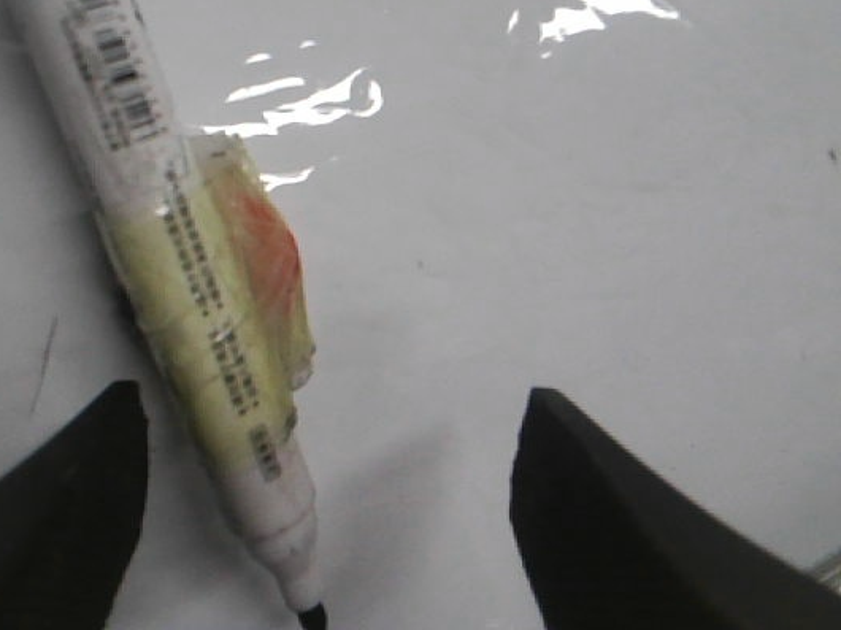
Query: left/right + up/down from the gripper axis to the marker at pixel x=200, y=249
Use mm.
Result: left 19, up 28
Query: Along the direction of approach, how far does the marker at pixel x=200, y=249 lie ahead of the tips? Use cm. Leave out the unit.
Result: 0.6
